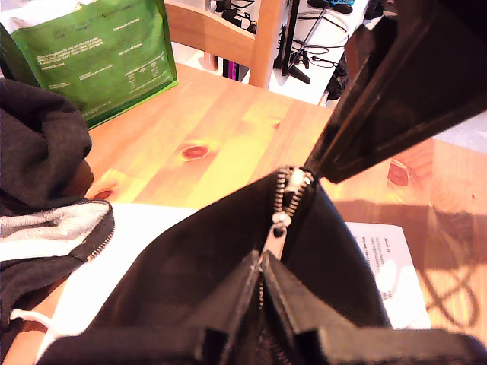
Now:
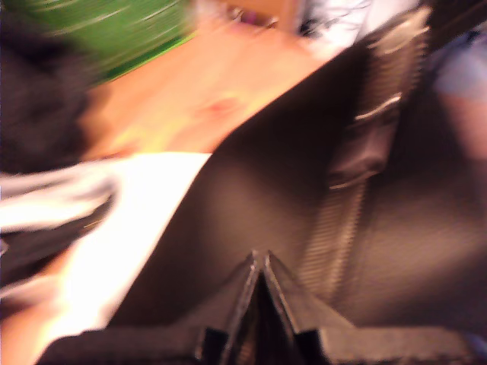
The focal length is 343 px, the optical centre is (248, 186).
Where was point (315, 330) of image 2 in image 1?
on the gripper
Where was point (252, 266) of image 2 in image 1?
on the gripper
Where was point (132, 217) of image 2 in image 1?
[106, 256]
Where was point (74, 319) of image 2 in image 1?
hidden
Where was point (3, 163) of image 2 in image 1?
out of view
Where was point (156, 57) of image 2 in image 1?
[138, 104]
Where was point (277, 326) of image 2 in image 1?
on the gripper
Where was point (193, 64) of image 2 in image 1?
[172, 112]
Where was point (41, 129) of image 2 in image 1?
[29, 178]
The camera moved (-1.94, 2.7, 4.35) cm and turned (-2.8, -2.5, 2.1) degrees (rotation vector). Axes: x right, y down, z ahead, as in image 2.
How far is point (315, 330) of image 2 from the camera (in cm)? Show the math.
Match in image 1: it moves with the camera, so can't triangulate
Depth by eye ≈ 5.7 cm
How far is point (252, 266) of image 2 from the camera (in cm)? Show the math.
Match in image 1: it moves with the camera, so can't triangulate
Depth by eye ≈ 11.5 cm
